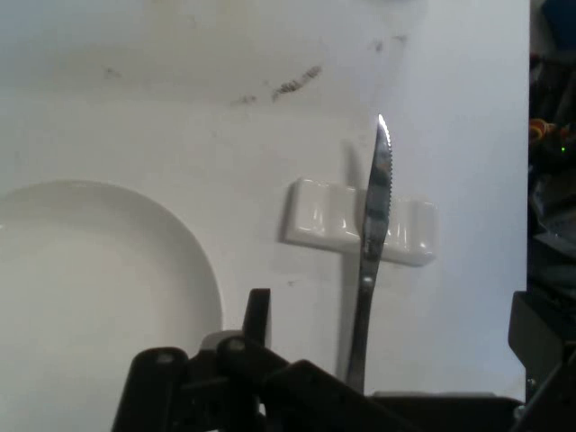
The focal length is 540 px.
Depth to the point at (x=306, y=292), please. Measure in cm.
About 36.6 centimetres.
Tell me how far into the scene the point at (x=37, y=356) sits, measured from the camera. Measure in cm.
About 32.6 centimetres.
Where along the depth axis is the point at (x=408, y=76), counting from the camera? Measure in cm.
About 42.0 centimetres.
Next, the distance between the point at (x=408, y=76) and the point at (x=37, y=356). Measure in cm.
About 32.2 centimetres.
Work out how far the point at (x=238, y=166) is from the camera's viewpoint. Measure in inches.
About 15.0 inches.
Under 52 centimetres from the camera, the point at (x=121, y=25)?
Yes.
